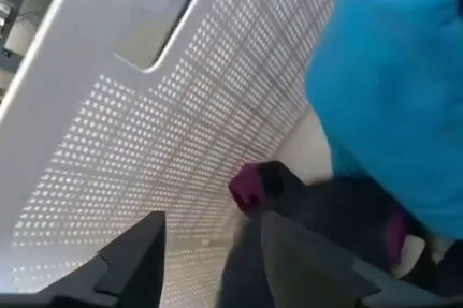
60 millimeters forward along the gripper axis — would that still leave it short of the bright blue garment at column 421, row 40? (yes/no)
No.
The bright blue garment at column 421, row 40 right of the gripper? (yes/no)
Yes.
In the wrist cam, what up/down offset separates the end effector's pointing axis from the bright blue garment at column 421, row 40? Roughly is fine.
Up by 56 millimeters.
